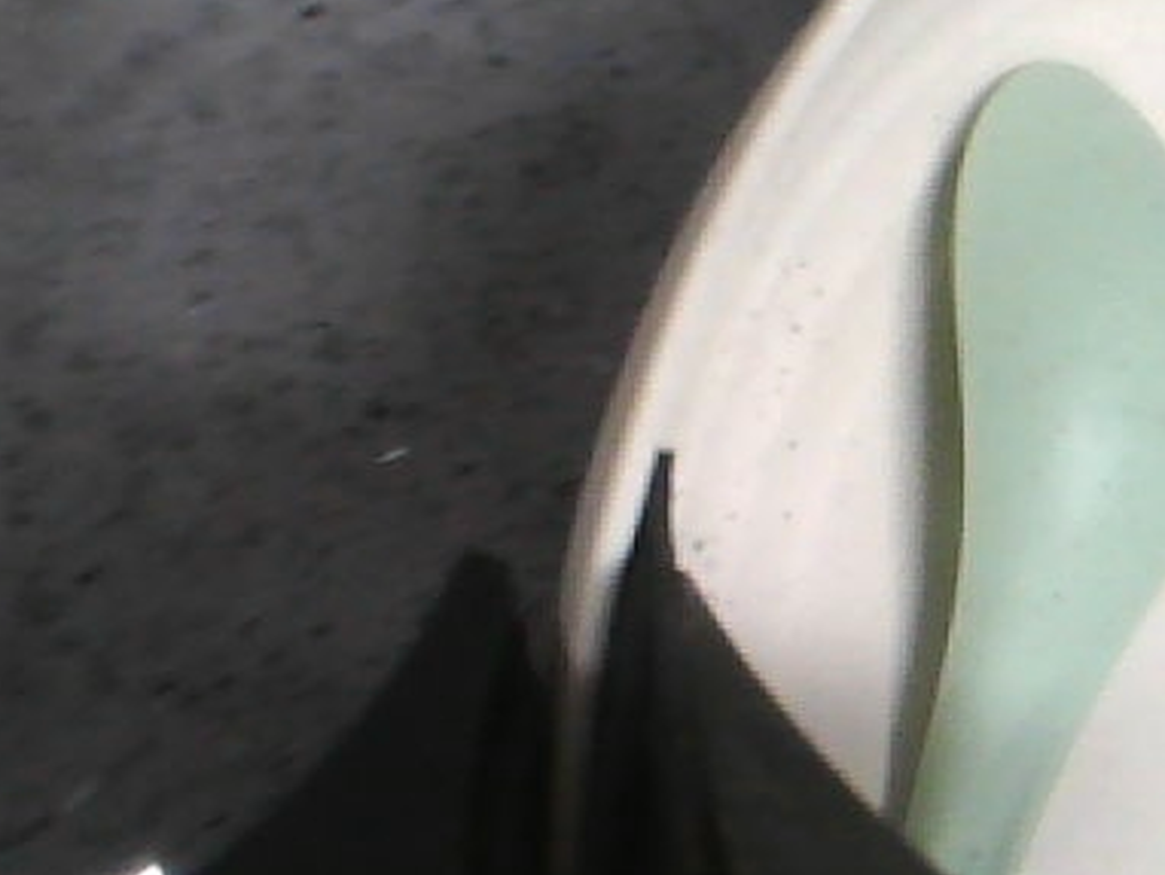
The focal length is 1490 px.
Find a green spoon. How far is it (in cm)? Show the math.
Position in the image: (1075, 437)
Edges: (1039, 819), (1103, 84)
Apparent size = sqrt((1103 - 1039)^2 + (819 - 84)^2) = 738 px
Real size ≈ 8.6 cm
Distance from the camera = focal length * real size / apparent size = 1490 * 8.6 / 738 = 17.4 cm
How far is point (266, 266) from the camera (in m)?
0.182
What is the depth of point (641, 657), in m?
0.104
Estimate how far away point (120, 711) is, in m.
0.168
